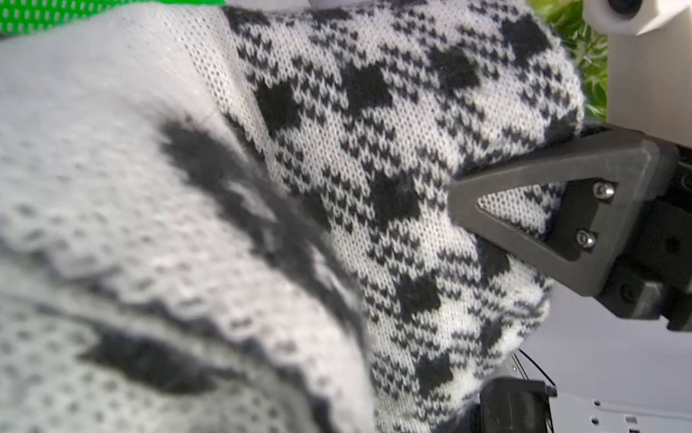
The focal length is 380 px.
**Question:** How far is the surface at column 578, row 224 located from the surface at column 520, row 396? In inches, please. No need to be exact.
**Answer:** 13 inches

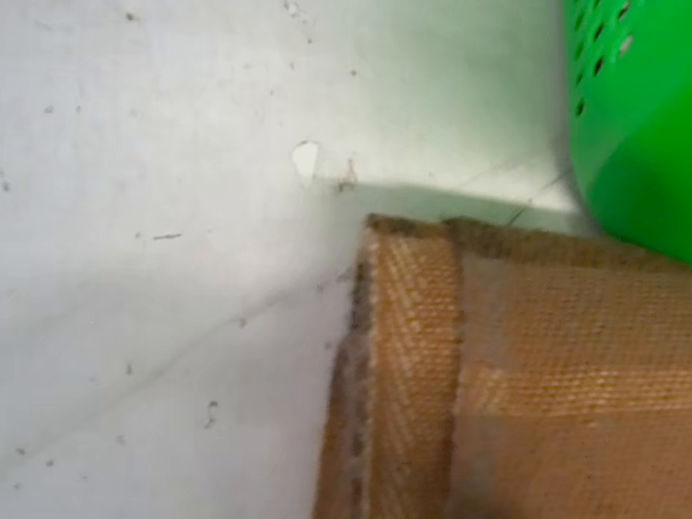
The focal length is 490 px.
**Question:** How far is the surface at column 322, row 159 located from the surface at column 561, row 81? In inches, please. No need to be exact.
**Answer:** 3 inches

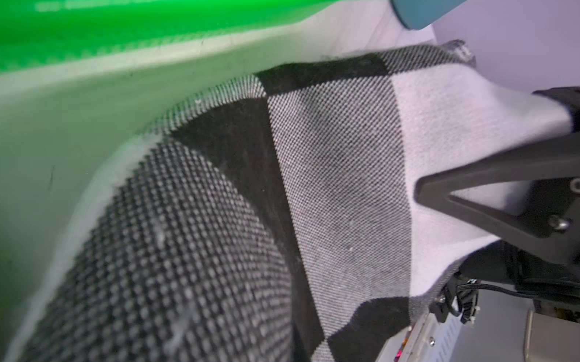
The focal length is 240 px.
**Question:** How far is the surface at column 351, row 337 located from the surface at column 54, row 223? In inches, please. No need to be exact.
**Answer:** 8 inches

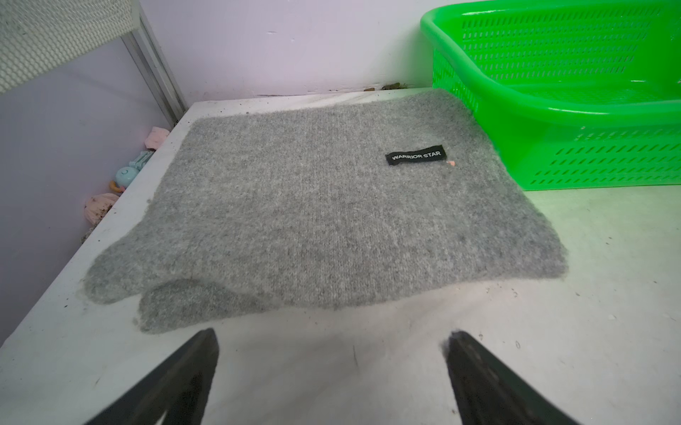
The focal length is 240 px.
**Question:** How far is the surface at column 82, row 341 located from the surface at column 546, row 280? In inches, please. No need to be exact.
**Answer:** 13 inches

